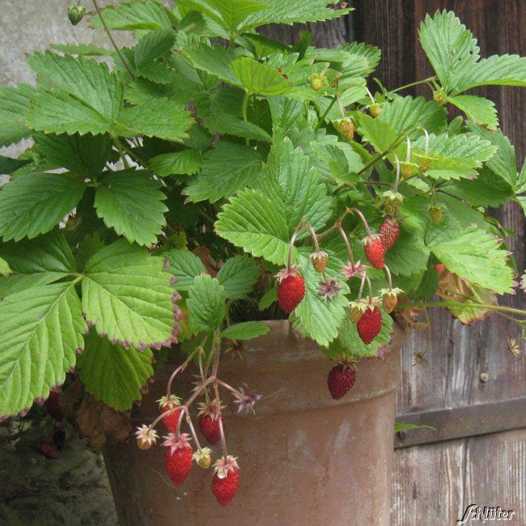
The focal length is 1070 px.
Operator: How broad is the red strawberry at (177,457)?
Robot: 1.2 centimeters.
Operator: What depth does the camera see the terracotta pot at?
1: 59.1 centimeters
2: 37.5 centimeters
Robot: 1: 59.1 centimeters
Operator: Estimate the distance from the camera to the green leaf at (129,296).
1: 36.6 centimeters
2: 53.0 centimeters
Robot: 2: 53.0 centimeters
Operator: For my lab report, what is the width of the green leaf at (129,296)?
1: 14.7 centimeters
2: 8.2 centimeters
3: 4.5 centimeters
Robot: 3: 4.5 centimeters
